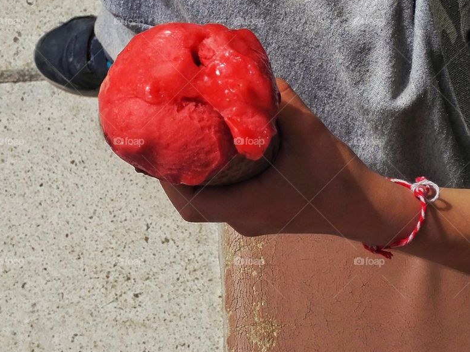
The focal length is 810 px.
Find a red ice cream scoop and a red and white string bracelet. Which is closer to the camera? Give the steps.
Red ice cream scoop: at (192, 103), depth: about 32.1 cm
Red and white string bracelet: at (424, 199), depth: about 38.9 cm
Compare the depths: 32.1 < 38.9
Answer: red ice cream scoop
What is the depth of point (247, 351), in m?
0.526
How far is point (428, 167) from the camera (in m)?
0.454
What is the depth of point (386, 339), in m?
0.500
